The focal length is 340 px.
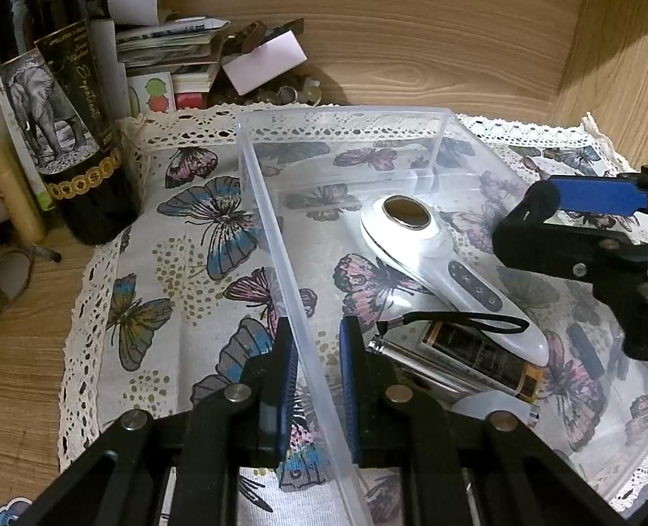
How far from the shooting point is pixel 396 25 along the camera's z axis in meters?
0.321

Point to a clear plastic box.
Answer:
(344, 114)

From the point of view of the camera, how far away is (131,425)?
0.064 meters

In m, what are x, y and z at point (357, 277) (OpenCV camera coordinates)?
(0.021, 0.009, 0.214)

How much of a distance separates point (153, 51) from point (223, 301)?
0.630 ft

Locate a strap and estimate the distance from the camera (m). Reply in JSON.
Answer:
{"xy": [518, 328], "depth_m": 0.176}

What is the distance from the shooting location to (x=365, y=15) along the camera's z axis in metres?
0.308

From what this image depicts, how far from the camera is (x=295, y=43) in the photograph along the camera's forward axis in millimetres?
263

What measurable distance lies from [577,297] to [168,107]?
364 mm

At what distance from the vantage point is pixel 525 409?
12.3 cm

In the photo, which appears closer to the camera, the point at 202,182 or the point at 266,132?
the point at 266,132

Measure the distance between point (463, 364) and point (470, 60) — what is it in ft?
1.300

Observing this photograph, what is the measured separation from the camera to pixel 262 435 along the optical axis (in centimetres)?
7.1

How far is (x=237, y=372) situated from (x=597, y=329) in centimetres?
25.4

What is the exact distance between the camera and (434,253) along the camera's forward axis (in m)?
0.196

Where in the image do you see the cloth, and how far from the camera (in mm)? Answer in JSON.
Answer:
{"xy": [188, 244], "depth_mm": 223}

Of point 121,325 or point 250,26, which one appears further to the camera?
point 250,26

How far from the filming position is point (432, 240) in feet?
0.639

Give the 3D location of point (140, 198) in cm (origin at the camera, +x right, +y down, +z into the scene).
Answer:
(-15.0, -5.1, 24.7)

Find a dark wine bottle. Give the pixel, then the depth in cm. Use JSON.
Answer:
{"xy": [55, 105], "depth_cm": 14.2}

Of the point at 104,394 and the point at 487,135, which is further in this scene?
the point at 487,135
